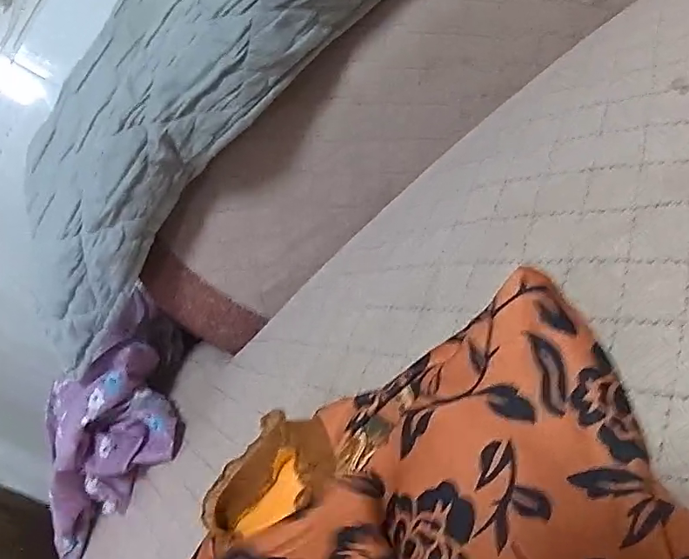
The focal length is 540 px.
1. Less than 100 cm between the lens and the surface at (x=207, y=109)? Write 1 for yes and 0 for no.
1
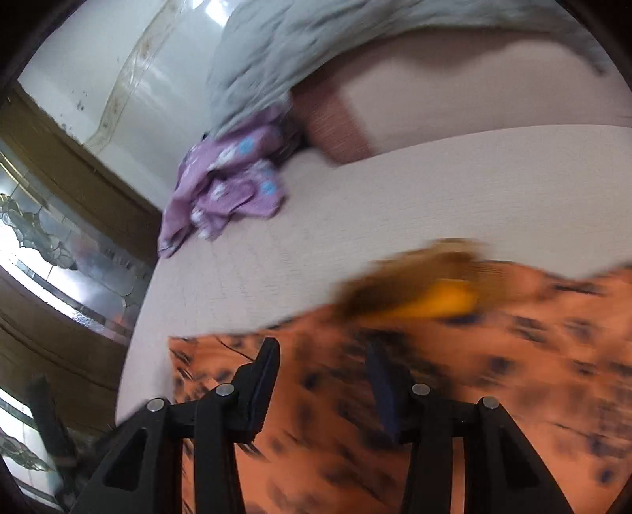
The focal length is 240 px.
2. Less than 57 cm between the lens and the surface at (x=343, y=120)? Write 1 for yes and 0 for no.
1
